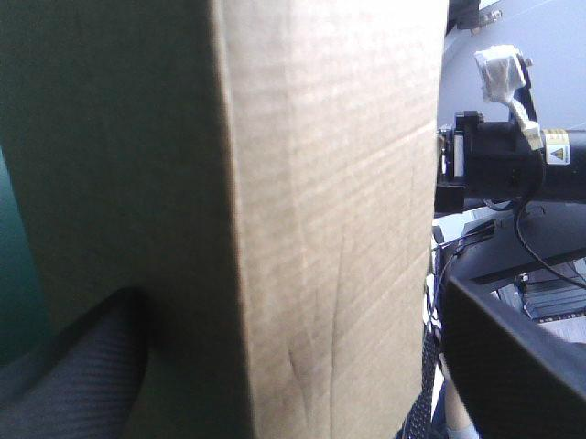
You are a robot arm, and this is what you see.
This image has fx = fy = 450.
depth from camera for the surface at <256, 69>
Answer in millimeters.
90 millimeters
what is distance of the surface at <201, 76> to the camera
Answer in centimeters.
8.6 centimeters
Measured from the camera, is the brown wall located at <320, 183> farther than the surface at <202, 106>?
Yes
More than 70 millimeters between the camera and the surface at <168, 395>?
Yes
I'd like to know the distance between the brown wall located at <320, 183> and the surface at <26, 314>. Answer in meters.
0.256 meters
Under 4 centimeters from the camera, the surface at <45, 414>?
No
